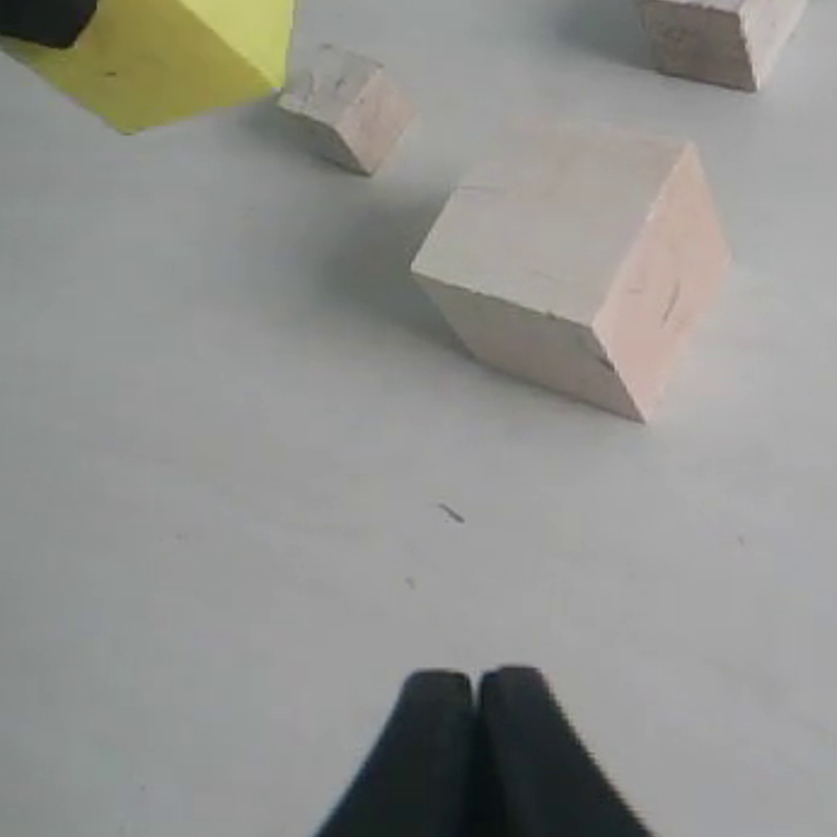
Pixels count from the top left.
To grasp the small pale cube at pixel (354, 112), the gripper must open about 5.4 cm.
